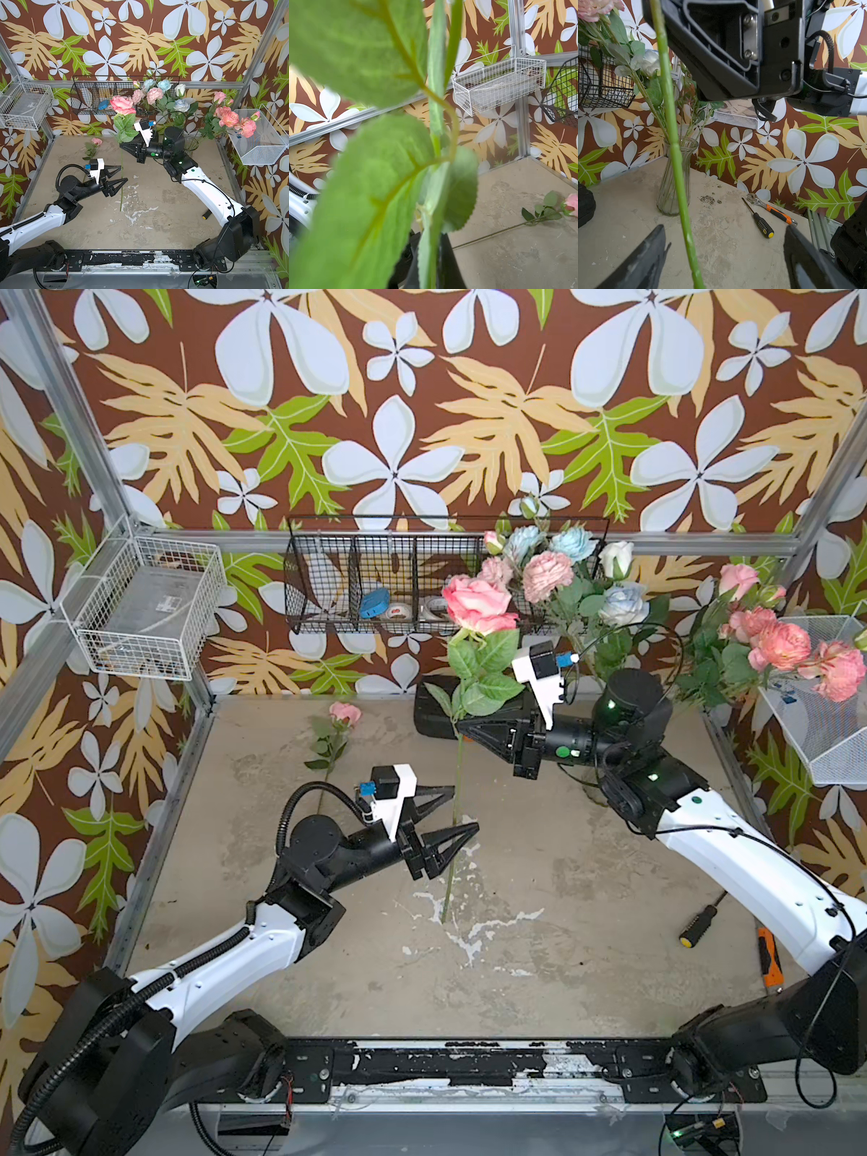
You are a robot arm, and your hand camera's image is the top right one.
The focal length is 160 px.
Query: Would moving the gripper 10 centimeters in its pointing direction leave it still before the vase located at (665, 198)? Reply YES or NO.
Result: YES
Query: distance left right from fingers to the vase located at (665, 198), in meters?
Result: Left by 0.178 meters
